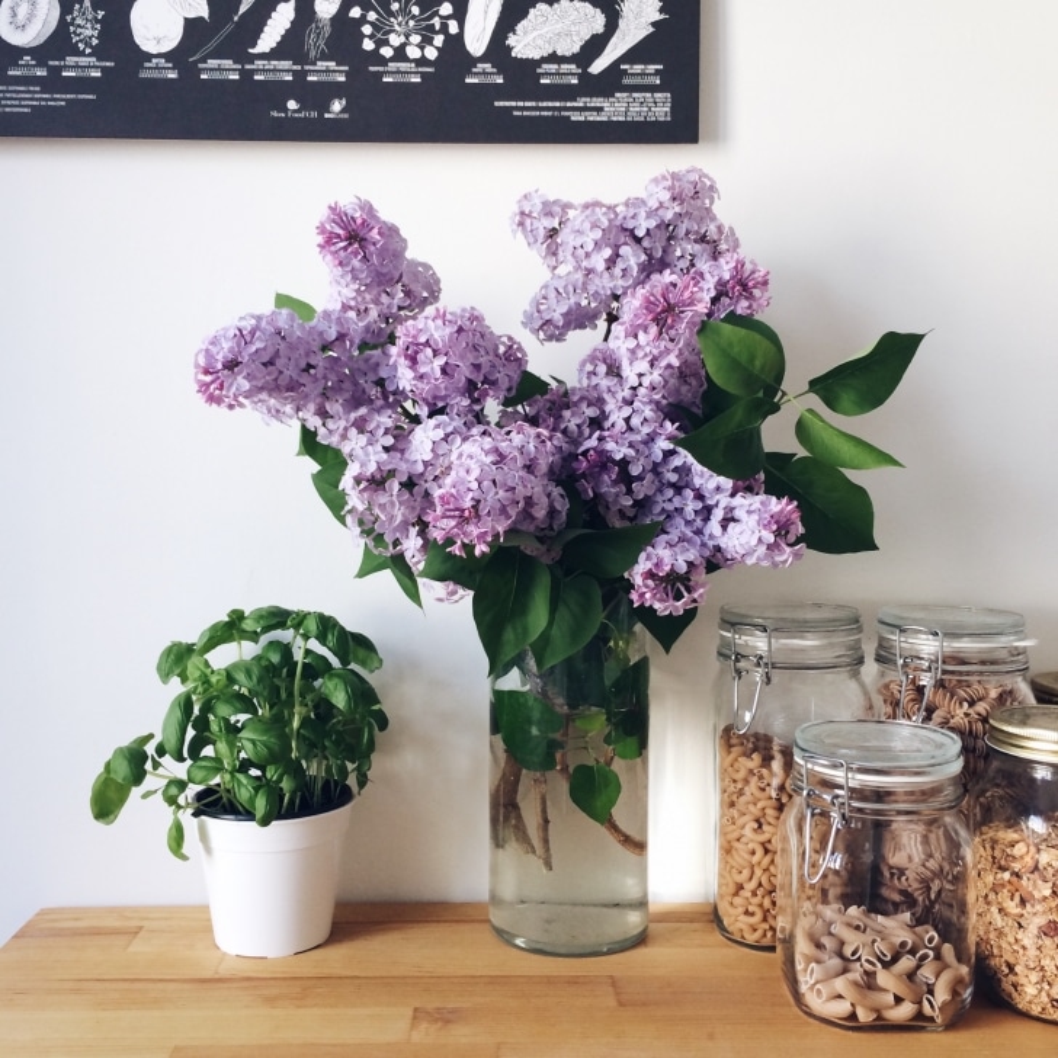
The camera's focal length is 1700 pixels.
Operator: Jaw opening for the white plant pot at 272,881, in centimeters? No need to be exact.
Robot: 12 centimeters
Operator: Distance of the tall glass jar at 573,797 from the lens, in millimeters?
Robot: 1120 millimeters
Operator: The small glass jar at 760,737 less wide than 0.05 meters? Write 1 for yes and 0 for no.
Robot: 0
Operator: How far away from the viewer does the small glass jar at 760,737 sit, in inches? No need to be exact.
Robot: 46 inches
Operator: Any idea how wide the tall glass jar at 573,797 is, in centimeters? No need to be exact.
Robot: 10 centimeters
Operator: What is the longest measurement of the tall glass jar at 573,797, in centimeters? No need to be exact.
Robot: 24 centimeters
